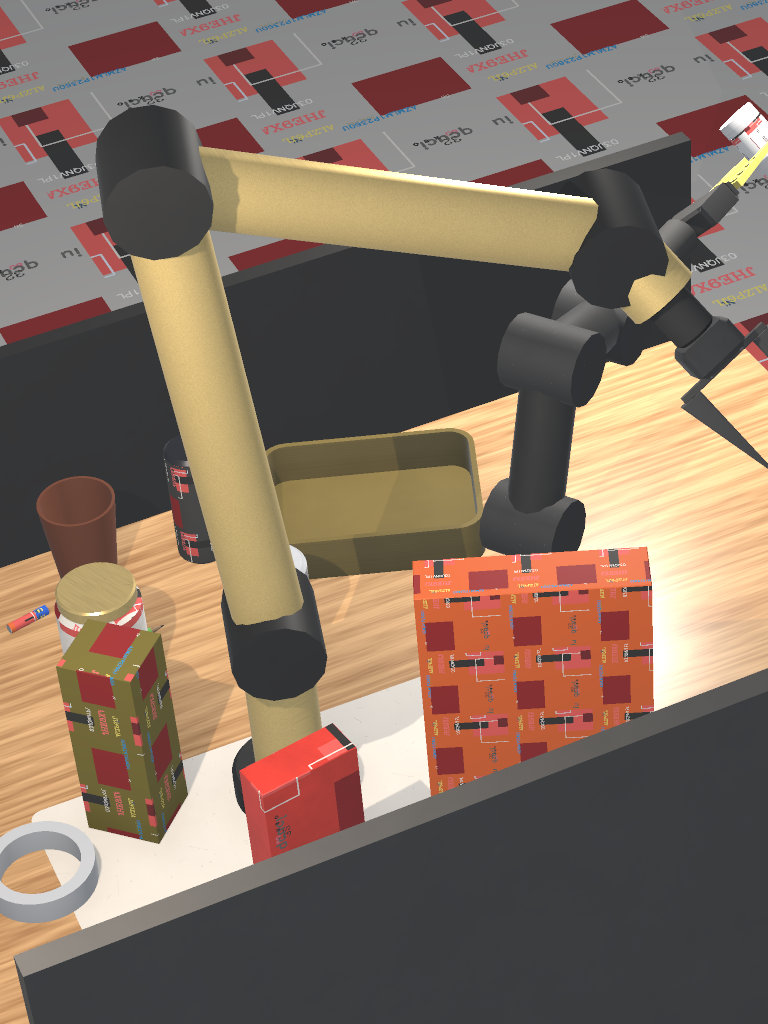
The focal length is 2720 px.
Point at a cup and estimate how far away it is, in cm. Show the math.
Position in the image: (79, 522)
Edges: (69, 478), (91, 562)
Apparent size = √((91 − 69)² + (562 − 478)²) = 87 px
True size ≈ 9.0 cm
Depth = focal length × true size ÷ apparent size = 2720 × 9.0 ÷ 87 = 281.4 cm
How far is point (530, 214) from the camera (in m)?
2.218
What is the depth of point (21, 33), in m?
4.981
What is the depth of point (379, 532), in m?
2.699
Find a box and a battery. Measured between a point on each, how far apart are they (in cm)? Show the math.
Box: pixel (123, 730), depth ≈ 237.4 cm
Battery: pixel (27, 619), depth ≈ 269.7 cm
Offset in the image plane ≈ 15.2 cm
Depth offset = 269.7 − 237.4 = 32.3 cm
Straight-line distance = √(offset in the image plane² + depth offset²) = √(15.2² + 32.3²) = 35.7 cm
